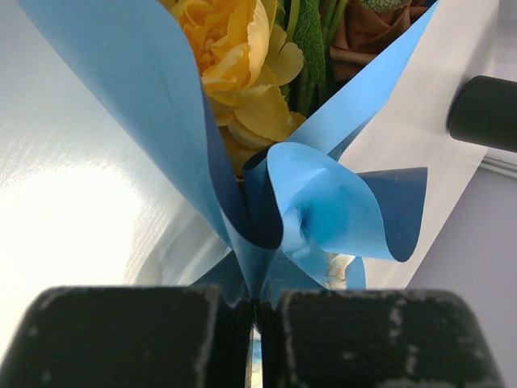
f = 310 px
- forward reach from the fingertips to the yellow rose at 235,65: 4 centimetres
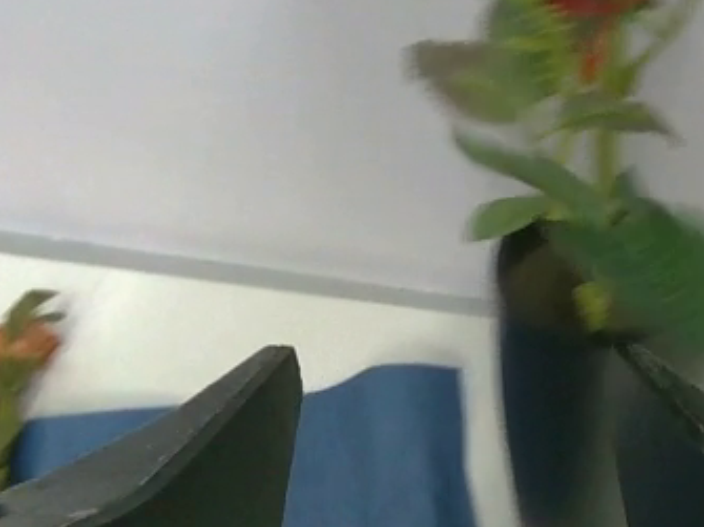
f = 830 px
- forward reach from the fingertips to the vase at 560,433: 6 centimetres
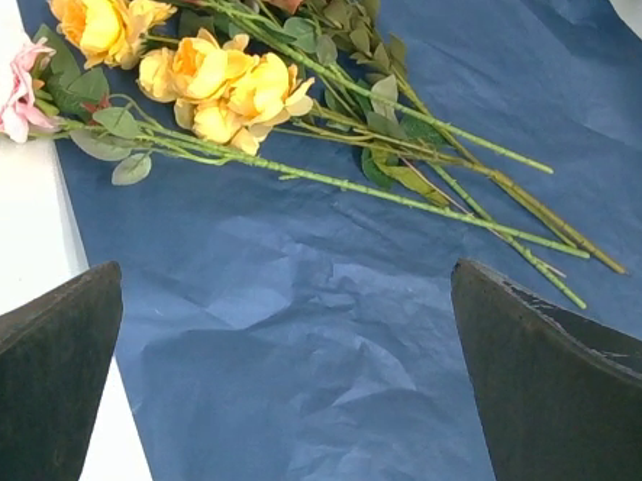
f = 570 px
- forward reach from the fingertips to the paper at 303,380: 7 centimetres
